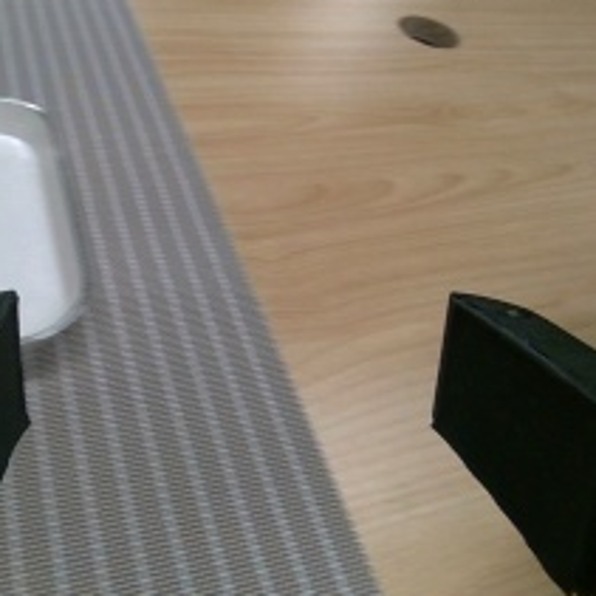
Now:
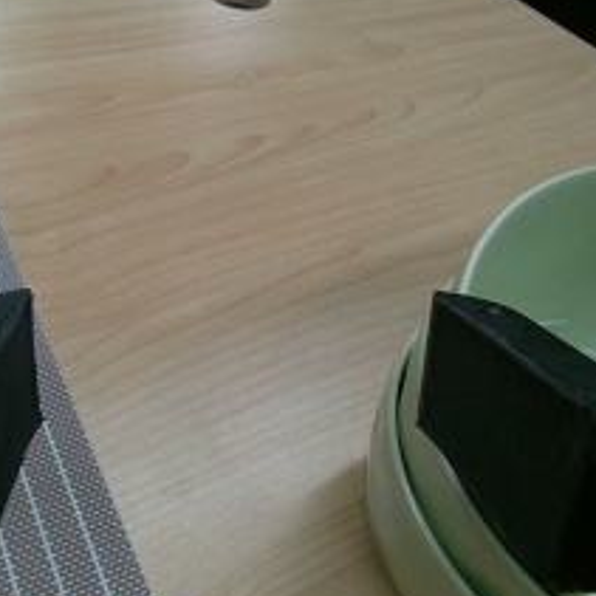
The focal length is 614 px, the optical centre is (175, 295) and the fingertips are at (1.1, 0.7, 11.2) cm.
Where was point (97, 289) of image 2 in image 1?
[317, 301]
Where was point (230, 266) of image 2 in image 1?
[438, 298]
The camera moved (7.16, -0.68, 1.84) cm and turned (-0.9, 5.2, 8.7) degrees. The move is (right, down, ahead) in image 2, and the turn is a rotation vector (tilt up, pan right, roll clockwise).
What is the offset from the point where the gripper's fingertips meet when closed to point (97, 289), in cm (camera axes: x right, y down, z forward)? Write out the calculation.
Same point in image 1: (317, 301)
Lens distortion: small
With the camera's turn undone = (317, 301) rotated by (0.9, -5.2, -8.7) degrees = (258, 274)
Shift in x = 258 - 97 = 161 px
Pixels from centre = 258 - 175 = 83 px
Depth = (focal length · move right - pixels from centre · move ahead) / shift = (614 · 7.16 - 83 · 1.84) / 161 = (4396.24 - 152.72) / 161 = 4243.52 / 161 = 26.4 cm
Right of the camera = (x - centre x) · depth / focal length = (97 - 175) · 26.4 / 614 = -3.4 cm
Down from the camera = (y - centre y) · depth / focal length = (289 - 295) · 26.4 / 614 = -0.3 cm
From the fingertips = (right, down, depth) - fingertips = (-3.4, -0.3, 26.4) - (1.1, 0.7, 11.2) = (-4.5, -1.0, 15.2) cm
Between the fingers? no
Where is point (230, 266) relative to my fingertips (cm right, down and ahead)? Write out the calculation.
Same point in image 1: (438, 298)
Lens distortion: small
With the camera's turn undone = (438, 298) rotated by (0.9, -5.2, -8.7) degrees = (371, 254)
Shift in x = 371 - 230 = 141 px
Pixels from centre = 371 - 175 = 196 px
Depth = (focal length · move right - pixels from centre · move ahead) / shift = (614 · 7.16 - 196 · 1.84) / 141 = (4396.24 - 360.64) / 141 = 4035.6 / 141 = 28.6 cm
Right of the camera = (x - centre x) · depth / focal length = (230 - 175) · 28.6 / 614 = 2.6 cm
Down from the camera = (y - centre y) · depth / focal length = (266 - 295) · 28.6 / 614 = -1.4 cm
From the fingertips = (right, down, depth) - fingertips = (2.6, -1.4, 28.6) - (1.1, 0.7, 11.2) = (1.5, -2.1, 17.4) cm
Between the fingers? no
